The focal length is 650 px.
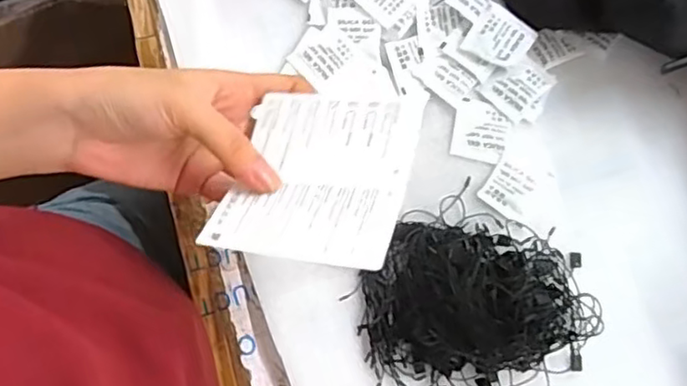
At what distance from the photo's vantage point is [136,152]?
1.094ft

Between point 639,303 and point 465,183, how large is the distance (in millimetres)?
141

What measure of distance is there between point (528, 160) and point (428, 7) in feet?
0.430

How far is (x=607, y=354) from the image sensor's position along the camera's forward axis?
426 millimetres

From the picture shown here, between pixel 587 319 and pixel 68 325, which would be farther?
pixel 587 319

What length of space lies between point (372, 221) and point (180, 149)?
118 mm

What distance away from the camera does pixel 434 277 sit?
41.8 centimetres

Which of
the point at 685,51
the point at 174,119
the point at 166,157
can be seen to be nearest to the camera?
the point at 174,119

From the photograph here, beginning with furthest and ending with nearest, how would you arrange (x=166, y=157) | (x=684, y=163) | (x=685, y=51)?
(x=684, y=163)
(x=685, y=51)
(x=166, y=157)

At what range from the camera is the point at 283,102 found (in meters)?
0.352

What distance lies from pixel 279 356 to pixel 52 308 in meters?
0.161

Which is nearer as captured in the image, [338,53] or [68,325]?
[68,325]

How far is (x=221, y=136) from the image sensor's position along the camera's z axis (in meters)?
0.315

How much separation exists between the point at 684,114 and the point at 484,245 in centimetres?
17.6

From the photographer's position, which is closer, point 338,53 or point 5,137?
point 5,137

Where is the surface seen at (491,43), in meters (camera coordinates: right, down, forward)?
(0.102, -0.104, 0.452)

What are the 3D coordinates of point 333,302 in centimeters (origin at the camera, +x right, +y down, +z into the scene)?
(-0.7, 7.2, 42.8)

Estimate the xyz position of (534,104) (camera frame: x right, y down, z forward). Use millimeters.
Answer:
(133, -61, 454)

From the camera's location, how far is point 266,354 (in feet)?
1.416

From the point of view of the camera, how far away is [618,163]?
457 millimetres

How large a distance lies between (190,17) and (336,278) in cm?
22.4

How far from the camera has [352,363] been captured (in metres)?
0.420

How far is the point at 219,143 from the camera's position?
1.036 ft
